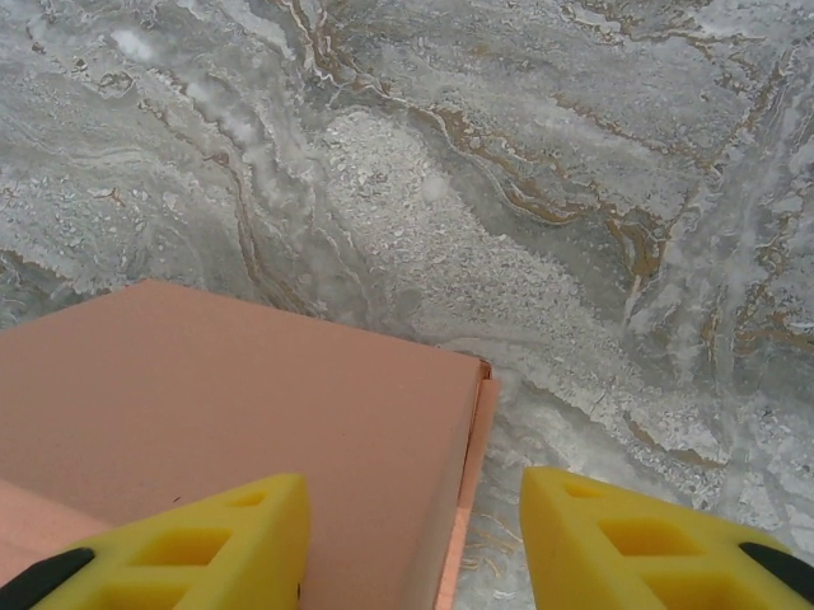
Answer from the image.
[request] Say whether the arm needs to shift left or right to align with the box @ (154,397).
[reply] left
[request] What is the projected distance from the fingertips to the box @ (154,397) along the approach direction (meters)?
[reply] 0.040 meters
